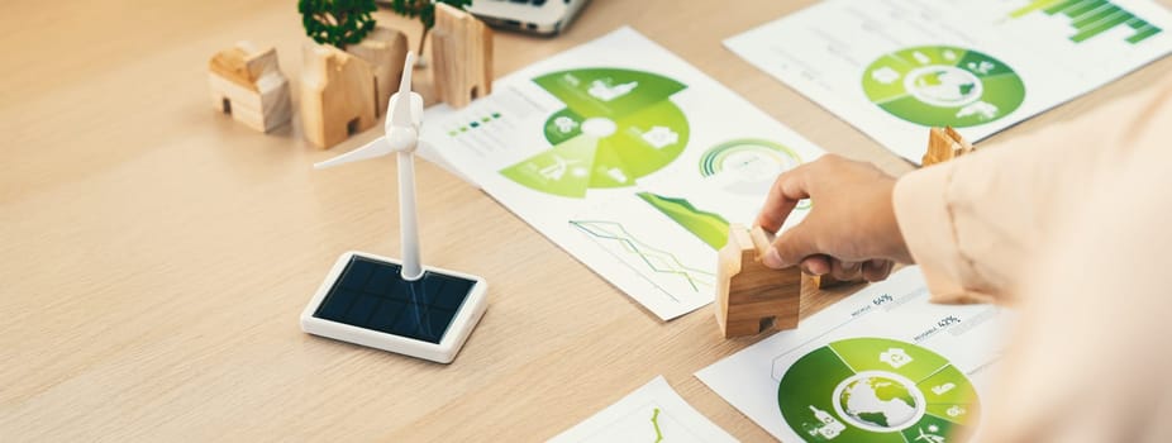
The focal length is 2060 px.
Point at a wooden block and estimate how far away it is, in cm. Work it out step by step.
Location: (753, 286)
Edges: (737, 224), (766, 329)
Apparent size = sqrt((766 - 737)^2 + (329 - 224)^2) = 109 px
Real size ≈ 5.9 cm
Depth = focal length * real size / apparent size = 2060 * 5.9 / 109 = 111.5 cm
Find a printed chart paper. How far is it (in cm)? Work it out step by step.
Location: (623, 161)
Edges: (433, 108), (801, 214)
Apparent size = sqrt((801 - 433)^2 + (214 - 108)^2) = 383 px
Real size ≈ 23.7 cm
Depth = focal length * real size / apparent size = 2060 * 23.7 / 383 = 127.5 cm
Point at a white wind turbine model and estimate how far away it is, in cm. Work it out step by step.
Location: (387, 281)
Edges: (398, 352), (408, 53)
Apparent size = sqrt((408 - 398)^2 + (352 - 53)^2) = 299 px
Real size ≈ 16.4 cm
Depth = focal length * real size / apparent size = 2060 * 16.4 / 299 = 113.0 cm
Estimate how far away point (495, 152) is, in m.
1.277
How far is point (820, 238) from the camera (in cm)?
107.0
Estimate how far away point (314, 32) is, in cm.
127.1
